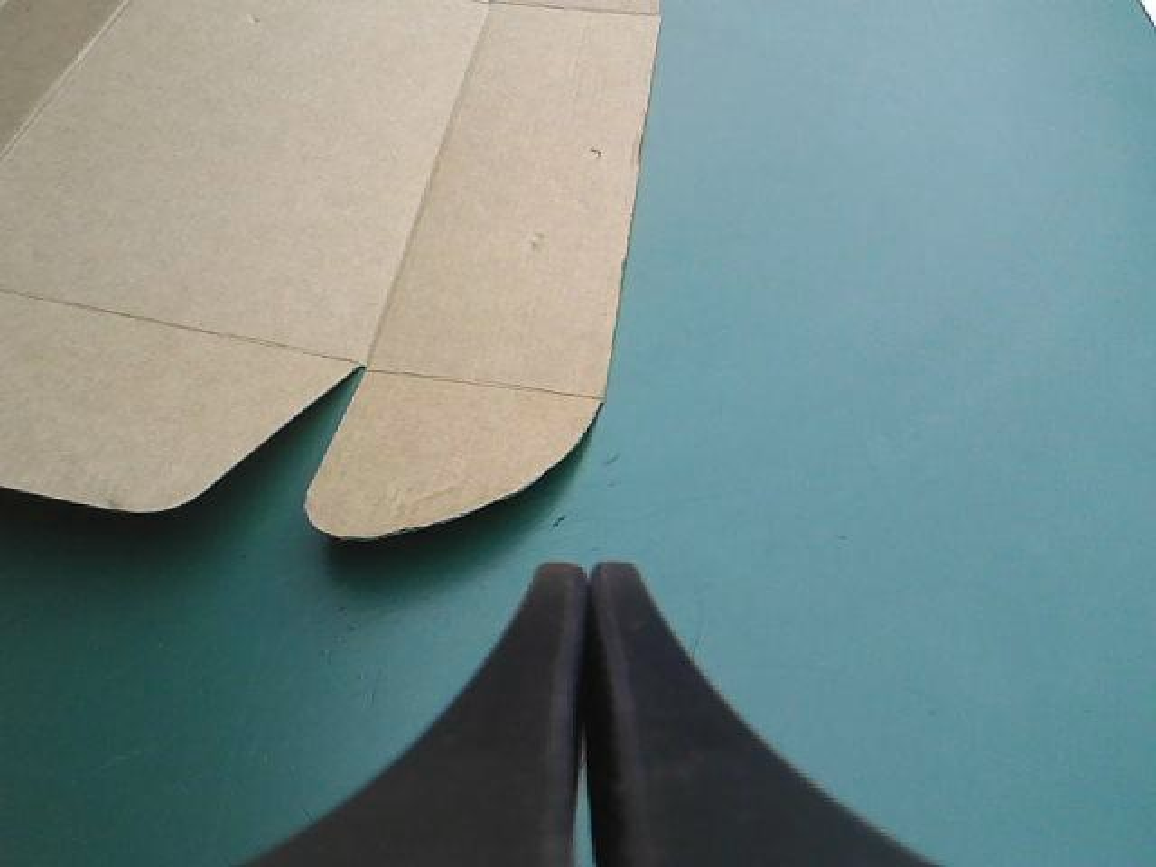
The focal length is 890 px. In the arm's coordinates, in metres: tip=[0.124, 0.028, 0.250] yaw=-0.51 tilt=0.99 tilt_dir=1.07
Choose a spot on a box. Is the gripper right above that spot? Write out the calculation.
Box: pixel (273, 201)
Going straight down, the gripper lands at: (580, 853)
Error right in the picture ≈ -0.147 m
Error up in the picture ≈ 0.273 m
Picture right, in the arm's axes = (cos(yaw), sin(yaw)) = (cos(-0.51), sin(-0.51)) = (0.873, -0.488)
Picture up, in the arm's axes = (-sin(yaw), cos(yaw)) = (0.488, 0.873)
Move = error right × picture right + error up × picture up = -0.147 × (0.873, -0.488) + 0.273 × (0.488, 0.873) = (0.005, 0.310) m
Target = tip + move = (0.124, 0.028) + (0.005, 0.310) = (0.129, 0.338) m
Length of the move = √(0.005² + 0.310²) = 0.310 m
Lined up (within 0.02 m)? 0.310 ≥ 0.02, so no
